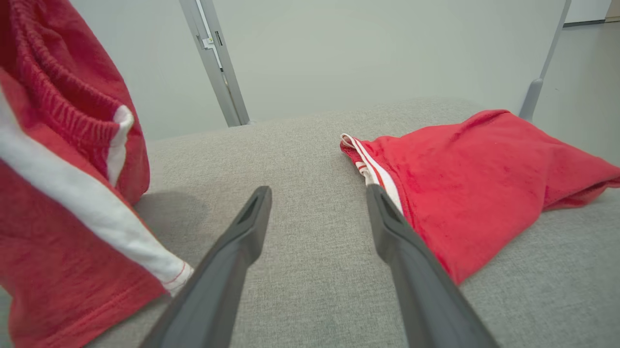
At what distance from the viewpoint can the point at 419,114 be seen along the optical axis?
37.2 centimetres

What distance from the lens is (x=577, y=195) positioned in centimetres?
19.0

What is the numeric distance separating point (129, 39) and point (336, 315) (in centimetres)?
80.0

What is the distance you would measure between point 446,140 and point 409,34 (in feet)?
1.84

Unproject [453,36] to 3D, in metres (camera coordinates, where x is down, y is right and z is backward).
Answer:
(-0.385, 0.404, -0.655)

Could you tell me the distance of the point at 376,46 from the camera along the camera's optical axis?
0.66 m

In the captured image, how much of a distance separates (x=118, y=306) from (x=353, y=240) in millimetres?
180

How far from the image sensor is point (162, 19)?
58.4 cm

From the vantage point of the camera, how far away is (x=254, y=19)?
607mm

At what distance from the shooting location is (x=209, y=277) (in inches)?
2.55

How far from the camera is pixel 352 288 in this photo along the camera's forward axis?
0.558ft

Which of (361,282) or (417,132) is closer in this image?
(361,282)

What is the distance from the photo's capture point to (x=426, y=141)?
249 mm

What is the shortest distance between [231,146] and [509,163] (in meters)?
0.33

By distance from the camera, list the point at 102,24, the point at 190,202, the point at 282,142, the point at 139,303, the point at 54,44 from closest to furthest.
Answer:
the point at 54,44 → the point at 139,303 → the point at 190,202 → the point at 282,142 → the point at 102,24

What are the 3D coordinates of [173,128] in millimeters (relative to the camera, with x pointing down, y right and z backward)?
(-145, -438, -760)

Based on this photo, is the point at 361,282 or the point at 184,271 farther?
the point at 361,282

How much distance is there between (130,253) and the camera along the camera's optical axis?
130mm

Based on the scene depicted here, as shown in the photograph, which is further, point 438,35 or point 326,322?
point 438,35

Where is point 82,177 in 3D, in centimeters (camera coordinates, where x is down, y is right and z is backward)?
(0.2, -11.5, -11.7)

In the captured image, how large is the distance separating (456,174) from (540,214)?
77 millimetres

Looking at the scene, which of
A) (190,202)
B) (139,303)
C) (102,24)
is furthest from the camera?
(102,24)

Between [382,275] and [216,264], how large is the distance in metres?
0.14
